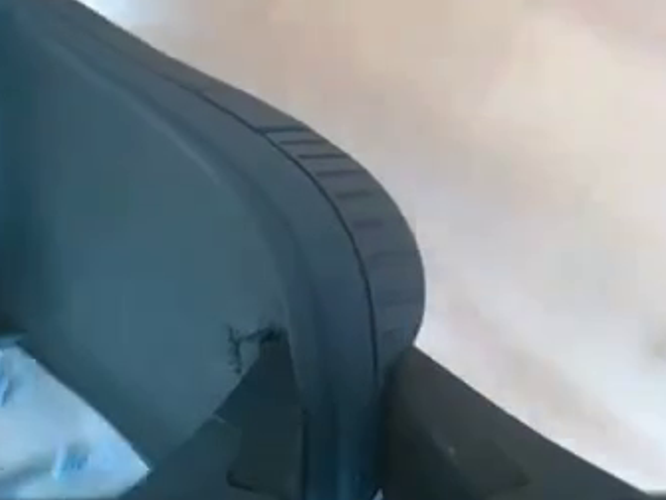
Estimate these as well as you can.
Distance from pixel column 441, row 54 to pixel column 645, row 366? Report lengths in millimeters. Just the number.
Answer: 113
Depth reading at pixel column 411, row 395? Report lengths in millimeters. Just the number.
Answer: 83
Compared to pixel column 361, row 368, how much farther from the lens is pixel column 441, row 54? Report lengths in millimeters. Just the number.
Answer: 123
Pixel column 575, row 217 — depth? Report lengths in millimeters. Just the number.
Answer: 187
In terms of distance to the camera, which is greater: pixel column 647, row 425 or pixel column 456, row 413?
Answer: pixel column 647, row 425
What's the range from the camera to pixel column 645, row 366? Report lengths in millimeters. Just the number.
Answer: 179
